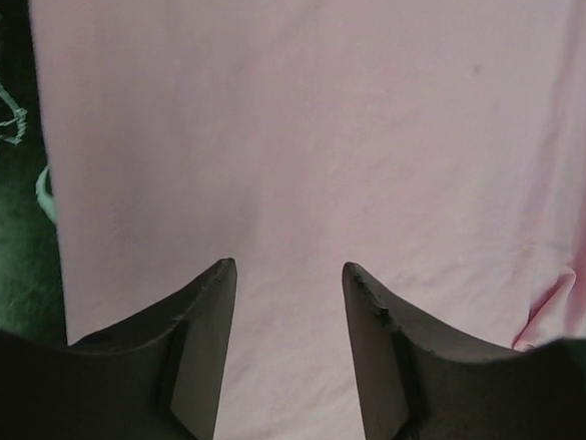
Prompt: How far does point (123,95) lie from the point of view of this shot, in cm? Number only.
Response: 16.7

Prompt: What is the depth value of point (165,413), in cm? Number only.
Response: 7.2

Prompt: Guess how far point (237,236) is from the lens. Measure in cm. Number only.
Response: 19.7

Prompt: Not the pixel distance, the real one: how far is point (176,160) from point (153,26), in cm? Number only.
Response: 5.9

